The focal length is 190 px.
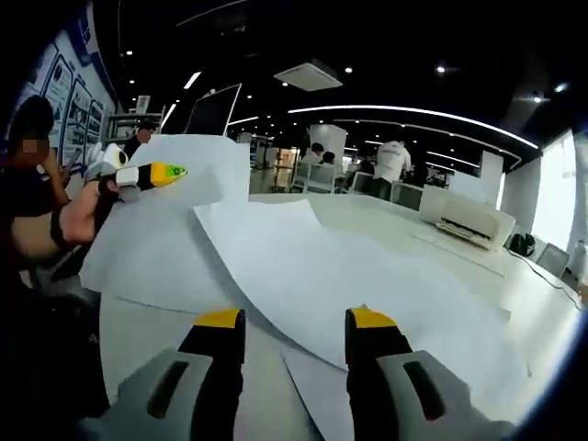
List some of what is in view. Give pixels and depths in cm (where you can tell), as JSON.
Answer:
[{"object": "white table", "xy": [166, 331], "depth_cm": 9.8}, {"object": "large sheet", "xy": [367, 285], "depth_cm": 19.8}, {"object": "white printer", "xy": [467, 220]}]

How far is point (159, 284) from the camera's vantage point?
141 millimetres

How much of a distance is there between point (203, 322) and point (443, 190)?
78.9 centimetres

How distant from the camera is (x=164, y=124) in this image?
3.904 metres

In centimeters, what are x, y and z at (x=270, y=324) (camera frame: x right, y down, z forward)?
(-1.8, 7.7, 13.1)

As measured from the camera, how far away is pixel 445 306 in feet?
0.521

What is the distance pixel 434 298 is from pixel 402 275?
0.059 meters

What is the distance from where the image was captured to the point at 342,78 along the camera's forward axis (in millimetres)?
2690

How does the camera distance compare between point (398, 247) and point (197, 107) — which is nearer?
point (398, 247)

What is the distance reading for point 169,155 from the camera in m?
0.221

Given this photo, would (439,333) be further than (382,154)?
No

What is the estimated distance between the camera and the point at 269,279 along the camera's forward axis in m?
0.187

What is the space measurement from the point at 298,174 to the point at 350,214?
2.810 metres

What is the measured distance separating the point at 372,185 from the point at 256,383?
104.04 inches

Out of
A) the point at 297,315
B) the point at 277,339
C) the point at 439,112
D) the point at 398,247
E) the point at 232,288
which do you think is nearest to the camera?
the point at 277,339

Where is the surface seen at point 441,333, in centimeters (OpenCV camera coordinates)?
(13.8, 10.4, 11.9)

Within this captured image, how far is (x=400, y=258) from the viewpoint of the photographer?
0.922 feet

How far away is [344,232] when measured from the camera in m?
0.369
